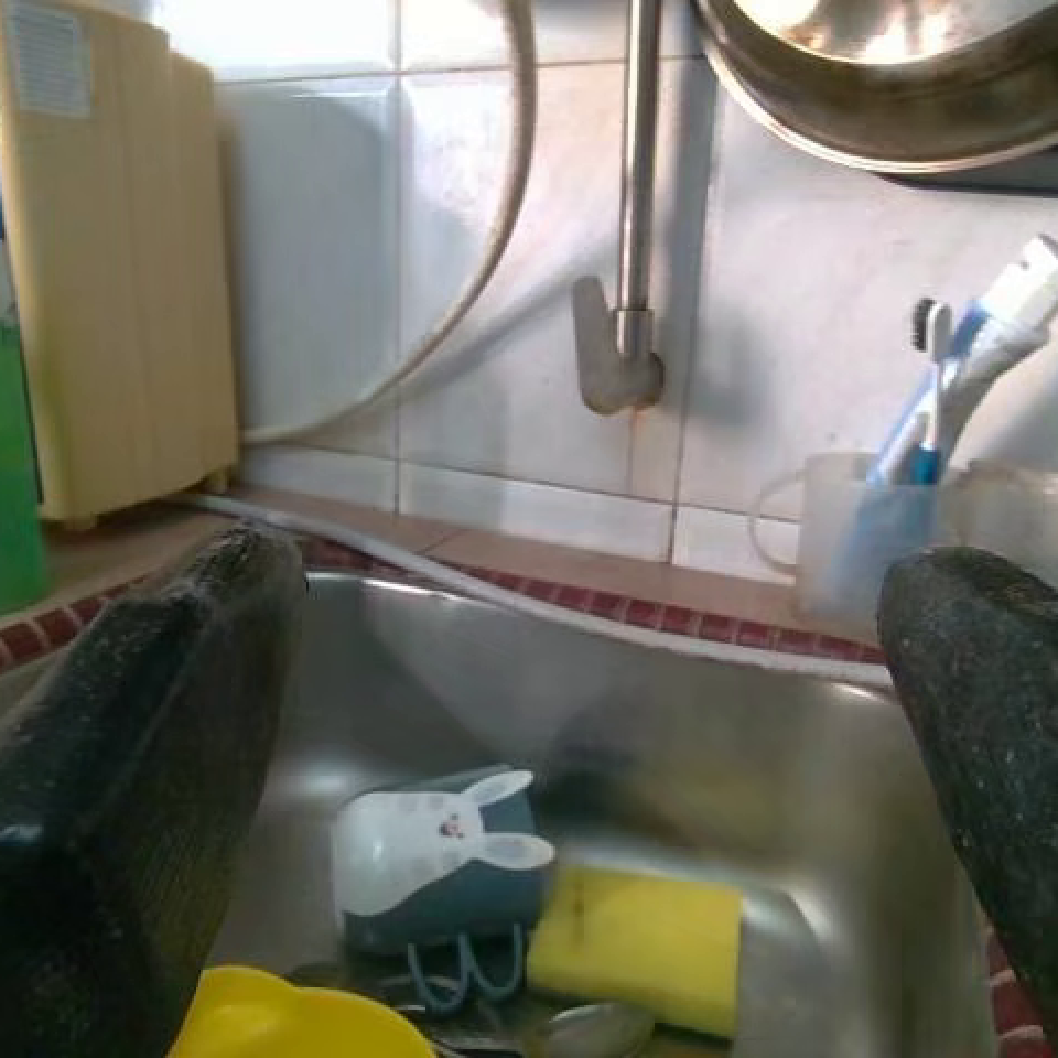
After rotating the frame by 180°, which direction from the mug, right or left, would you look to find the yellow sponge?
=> left
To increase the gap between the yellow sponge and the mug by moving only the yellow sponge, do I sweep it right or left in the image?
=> right
